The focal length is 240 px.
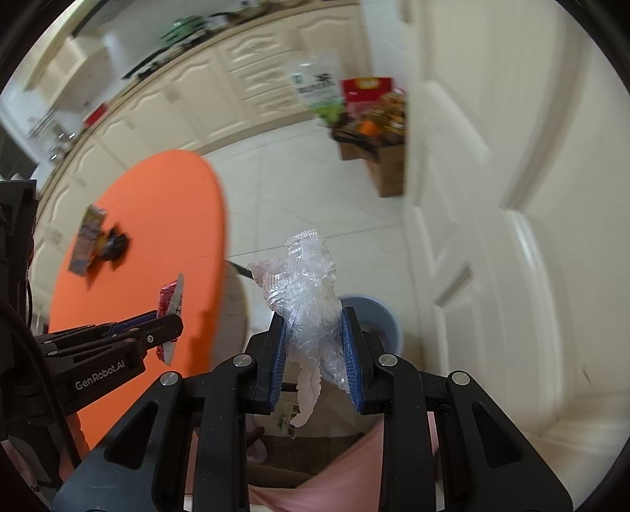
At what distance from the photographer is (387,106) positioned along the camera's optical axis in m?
0.766

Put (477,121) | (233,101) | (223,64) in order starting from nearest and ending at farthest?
(477,121) → (223,64) → (233,101)

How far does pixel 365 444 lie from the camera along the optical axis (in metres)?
0.323

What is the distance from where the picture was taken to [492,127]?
18.4 cm

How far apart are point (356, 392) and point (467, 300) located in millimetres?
393

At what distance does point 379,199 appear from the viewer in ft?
3.362

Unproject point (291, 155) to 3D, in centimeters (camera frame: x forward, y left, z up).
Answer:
(129.6, 12.1, 55.8)

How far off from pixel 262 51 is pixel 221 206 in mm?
1256

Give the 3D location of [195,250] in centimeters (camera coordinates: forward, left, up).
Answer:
(23.2, 12.2, 0.4)

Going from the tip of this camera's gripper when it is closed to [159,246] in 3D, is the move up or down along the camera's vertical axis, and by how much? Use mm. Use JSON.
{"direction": "up", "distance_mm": 46}

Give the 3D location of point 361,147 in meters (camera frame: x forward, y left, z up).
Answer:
(0.861, -0.188, 0.413)

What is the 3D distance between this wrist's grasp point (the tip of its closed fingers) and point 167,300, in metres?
0.118

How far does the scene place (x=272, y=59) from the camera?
999 mm

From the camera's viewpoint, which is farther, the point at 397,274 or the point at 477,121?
the point at 397,274

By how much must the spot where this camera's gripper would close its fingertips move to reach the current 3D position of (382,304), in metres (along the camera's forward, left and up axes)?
(0.460, -0.176, -0.088)

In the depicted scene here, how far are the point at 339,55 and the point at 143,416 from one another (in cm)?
148.3

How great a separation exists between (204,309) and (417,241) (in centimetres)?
68.4

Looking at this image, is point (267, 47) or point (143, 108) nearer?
point (267, 47)

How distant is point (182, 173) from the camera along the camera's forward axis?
1.018ft

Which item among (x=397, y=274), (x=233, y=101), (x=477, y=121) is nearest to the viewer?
(x=477, y=121)

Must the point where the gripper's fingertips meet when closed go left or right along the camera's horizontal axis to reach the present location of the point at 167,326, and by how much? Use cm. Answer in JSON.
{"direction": "left", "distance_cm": 10.6}

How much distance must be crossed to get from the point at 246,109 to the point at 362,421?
1693 millimetres

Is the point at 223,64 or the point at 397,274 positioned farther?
the point at 223,64

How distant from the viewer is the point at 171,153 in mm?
359

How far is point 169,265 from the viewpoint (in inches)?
9.20

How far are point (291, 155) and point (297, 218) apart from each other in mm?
449

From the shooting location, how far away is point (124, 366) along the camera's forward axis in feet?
0.277
